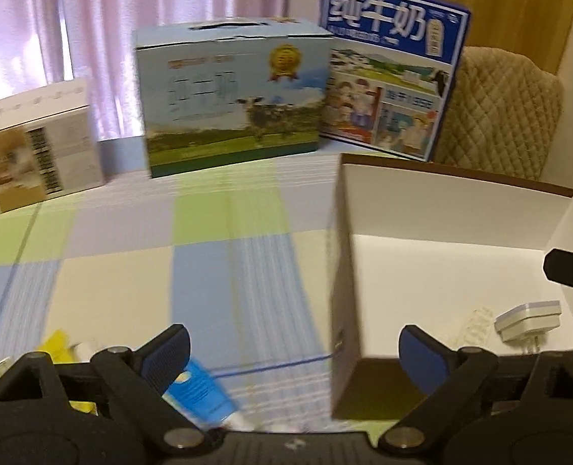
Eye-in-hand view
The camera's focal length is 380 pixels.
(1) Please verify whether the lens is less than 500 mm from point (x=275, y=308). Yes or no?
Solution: Yes.
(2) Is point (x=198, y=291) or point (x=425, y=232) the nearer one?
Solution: point (x=198, y=291)
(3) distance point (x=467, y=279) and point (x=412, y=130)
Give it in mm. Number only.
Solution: 282
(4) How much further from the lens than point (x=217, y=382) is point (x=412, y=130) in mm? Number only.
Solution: 273
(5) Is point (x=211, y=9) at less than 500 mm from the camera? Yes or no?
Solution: No.
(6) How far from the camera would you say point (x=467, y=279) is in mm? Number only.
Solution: 439
